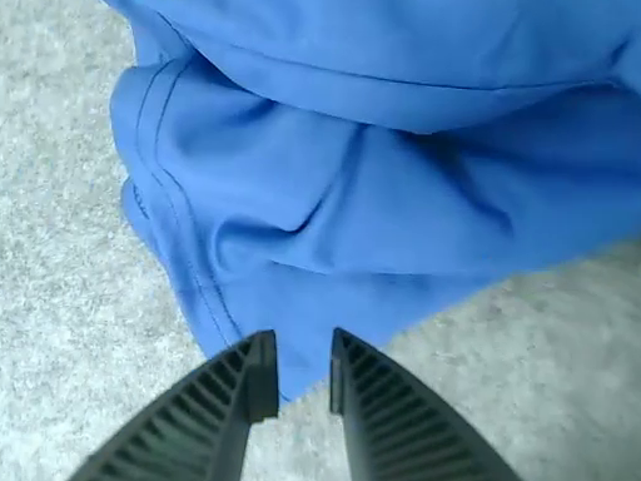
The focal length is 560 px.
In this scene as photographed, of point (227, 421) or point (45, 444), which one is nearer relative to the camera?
point (227, 421)

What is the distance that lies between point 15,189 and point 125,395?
0.353 ft

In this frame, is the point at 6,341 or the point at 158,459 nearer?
the point at 158,459

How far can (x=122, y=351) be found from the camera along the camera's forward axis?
0.258 metres

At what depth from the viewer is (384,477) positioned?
0.087 meters

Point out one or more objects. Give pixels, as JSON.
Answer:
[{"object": "blue shirt", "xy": [387, 199]}]

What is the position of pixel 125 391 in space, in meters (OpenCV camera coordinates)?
(-0.090, 0.070, 0.259)

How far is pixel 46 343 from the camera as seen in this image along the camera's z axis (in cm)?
26.3

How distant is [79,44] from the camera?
25.2 centimetres

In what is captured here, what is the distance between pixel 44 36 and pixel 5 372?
157 millimetres

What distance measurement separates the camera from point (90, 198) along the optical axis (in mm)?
255

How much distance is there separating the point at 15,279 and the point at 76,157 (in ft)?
0.215

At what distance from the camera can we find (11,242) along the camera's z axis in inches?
10.33

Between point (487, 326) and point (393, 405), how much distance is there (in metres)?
0.141

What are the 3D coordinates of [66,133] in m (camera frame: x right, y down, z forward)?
(-0.115, -0.048, 0.255)

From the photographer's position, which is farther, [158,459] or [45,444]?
[45,444]

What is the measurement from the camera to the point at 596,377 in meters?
0.228

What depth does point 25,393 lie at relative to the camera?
10.48 inches
